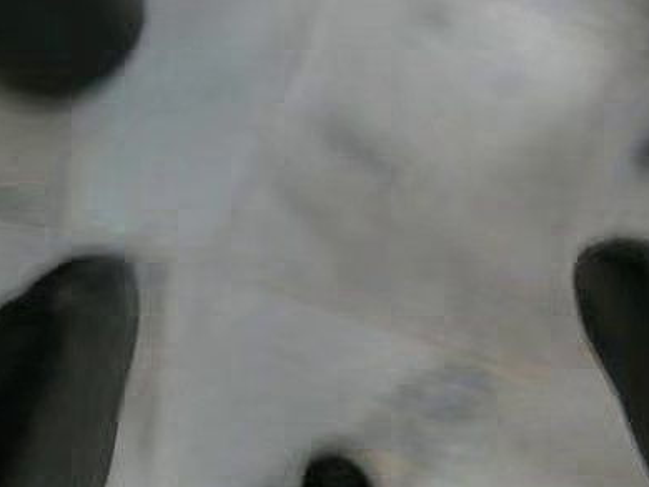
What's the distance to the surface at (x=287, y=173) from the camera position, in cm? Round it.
69 cm
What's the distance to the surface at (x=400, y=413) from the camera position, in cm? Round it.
63 cm
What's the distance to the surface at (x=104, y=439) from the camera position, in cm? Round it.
8 cm
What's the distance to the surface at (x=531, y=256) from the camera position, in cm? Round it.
64 cm
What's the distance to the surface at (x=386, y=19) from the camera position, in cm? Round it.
72 cm
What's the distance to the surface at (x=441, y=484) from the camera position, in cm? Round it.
61 cm
